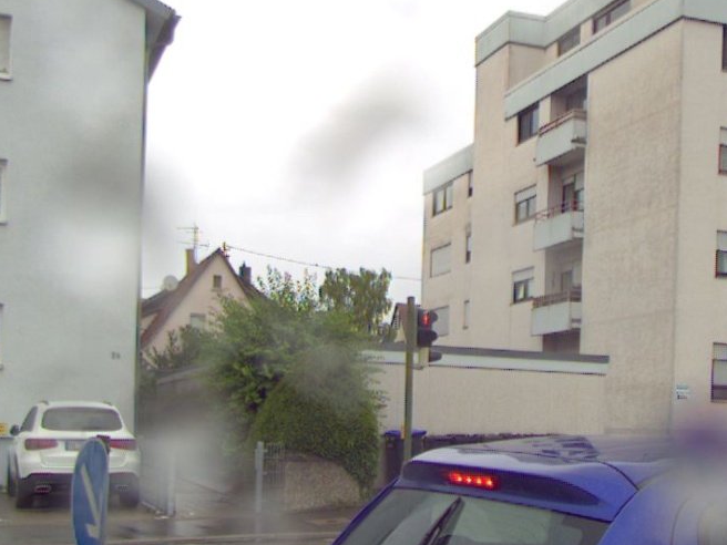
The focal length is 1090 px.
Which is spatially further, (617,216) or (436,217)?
(436,217)

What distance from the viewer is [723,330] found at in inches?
1197

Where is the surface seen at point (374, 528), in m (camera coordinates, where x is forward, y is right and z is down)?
(3.33, 0.03, 0.76)

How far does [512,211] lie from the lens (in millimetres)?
39824

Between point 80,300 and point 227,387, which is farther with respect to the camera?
point 80,300

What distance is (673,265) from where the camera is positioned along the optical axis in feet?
98.9

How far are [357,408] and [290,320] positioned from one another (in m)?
2.44

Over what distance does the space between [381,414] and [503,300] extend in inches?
799

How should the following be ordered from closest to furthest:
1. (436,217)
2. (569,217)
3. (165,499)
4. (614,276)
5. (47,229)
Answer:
1. (165,499)
2. (47,229)
3. (614,276)
4. (569,217)
5. (436,217)

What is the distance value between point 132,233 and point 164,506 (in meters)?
7.52

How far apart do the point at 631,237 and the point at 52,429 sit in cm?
2036

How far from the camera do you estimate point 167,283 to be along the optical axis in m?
71.7

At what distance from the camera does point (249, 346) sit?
18075 mm

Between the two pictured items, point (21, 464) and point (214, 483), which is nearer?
point (21, 464)

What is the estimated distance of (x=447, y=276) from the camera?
49.8m

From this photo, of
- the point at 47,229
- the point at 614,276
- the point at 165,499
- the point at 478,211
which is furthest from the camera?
the point at 478,211

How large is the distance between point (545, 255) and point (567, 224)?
2596mm

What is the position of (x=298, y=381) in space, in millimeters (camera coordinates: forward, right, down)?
(17163, -1020, 1668)

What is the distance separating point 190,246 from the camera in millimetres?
70132

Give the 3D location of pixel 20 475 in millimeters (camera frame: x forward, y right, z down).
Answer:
(15961, -5073, 2890)

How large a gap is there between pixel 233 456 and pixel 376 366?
3.42 m

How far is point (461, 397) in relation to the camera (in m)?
20.5

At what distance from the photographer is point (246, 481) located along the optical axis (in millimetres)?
16990
